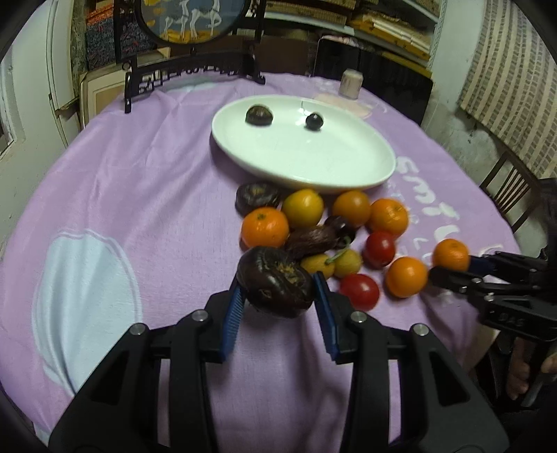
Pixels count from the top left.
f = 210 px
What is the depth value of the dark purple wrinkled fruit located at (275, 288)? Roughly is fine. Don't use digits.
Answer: ten centimetres
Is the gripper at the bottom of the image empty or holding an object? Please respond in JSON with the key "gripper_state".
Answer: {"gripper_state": "holding an object"}
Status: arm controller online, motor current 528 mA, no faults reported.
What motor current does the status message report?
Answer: 528 mA
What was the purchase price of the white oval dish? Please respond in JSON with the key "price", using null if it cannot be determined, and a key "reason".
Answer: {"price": null, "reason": "The purchase price cannot be determined from the photo."}
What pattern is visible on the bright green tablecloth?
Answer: The tablecloth is not bright green but pale purple, and it bears a lighter pattern.
